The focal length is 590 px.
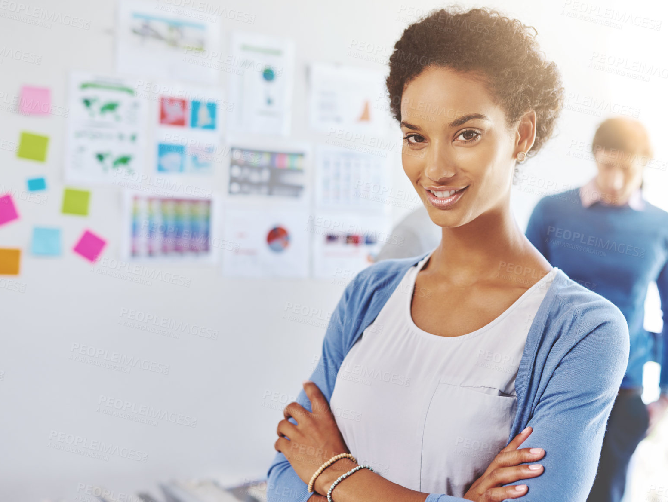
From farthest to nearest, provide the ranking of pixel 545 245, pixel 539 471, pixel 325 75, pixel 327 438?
pixel 325 75 > pixel 545 245 > pixel 327 438 > pixel 539 471

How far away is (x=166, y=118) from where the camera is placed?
2152 mm

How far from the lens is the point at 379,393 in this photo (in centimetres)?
101

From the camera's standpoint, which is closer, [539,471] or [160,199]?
[539,471]

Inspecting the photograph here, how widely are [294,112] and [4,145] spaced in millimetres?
1049

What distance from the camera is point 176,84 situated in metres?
2.16

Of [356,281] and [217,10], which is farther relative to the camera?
[217,10]

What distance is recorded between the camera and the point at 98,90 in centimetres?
206

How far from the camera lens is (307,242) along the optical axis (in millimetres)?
2428

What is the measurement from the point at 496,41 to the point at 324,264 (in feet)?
4.99

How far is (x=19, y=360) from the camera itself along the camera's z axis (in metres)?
1.98

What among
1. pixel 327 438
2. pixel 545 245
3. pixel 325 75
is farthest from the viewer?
pixel 325 75

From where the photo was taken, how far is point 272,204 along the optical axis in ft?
7.71

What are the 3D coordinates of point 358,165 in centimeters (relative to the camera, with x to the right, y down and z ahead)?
(10, -36, 250)

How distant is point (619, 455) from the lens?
190 cm

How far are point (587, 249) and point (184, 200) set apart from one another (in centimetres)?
142

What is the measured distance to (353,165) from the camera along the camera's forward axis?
249 cm

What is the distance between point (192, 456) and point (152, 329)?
0.52 meters

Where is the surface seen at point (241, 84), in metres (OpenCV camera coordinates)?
(-0.36, -0.64, 2.27)

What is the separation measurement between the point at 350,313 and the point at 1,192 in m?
1.43

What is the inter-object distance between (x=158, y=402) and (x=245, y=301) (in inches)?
19.4

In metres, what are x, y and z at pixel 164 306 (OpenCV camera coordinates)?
(-0.63, 0.20, 2.17)
